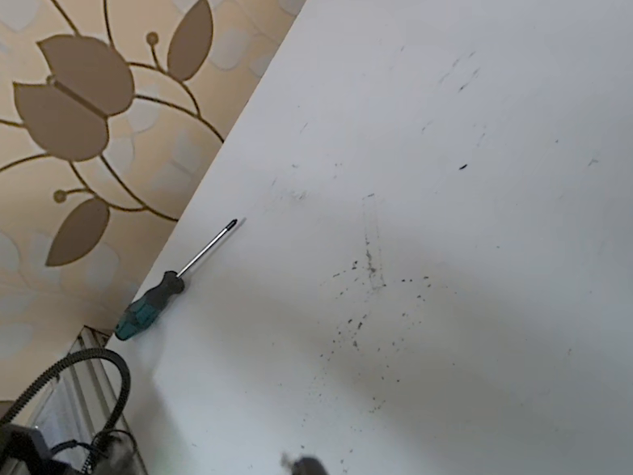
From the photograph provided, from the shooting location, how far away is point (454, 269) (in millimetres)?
408

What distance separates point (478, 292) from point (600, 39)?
184mm

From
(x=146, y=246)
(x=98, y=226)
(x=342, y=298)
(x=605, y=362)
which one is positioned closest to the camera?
(x=605, y=362)

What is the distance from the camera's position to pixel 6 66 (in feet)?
1.924

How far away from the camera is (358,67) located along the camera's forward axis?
1.886 ft

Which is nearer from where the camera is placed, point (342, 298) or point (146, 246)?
point (342, 298)

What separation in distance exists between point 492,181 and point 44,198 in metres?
0.538

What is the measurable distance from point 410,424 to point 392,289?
9.2 cm

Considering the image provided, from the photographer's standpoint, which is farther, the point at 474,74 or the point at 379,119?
the point at 379,119

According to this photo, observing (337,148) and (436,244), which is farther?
(337,148)

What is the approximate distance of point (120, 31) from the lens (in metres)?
0.653

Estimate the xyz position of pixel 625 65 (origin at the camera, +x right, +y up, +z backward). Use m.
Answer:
(0.192, 0.106, -0.388)

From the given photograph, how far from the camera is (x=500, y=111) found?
437 mm

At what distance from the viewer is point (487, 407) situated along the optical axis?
1.167ft

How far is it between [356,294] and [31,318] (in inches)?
19.44

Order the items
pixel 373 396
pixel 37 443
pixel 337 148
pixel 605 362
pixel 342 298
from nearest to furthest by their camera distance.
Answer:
pixel 37 443 < pixel 605 362 < pixel 373 396 < pixel 342 298 < pixel 337 148

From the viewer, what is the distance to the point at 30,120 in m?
0.621

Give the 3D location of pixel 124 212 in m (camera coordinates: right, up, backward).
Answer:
(-0.271, 0.033, -0.733)

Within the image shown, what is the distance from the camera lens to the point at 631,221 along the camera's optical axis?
34.7 cm

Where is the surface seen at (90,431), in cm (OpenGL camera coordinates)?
(-26.4, -21.2, -61.4)

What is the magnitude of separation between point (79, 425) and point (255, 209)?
33.3 centimetres

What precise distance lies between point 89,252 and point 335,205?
397 millimetres

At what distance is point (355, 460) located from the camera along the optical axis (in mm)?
395
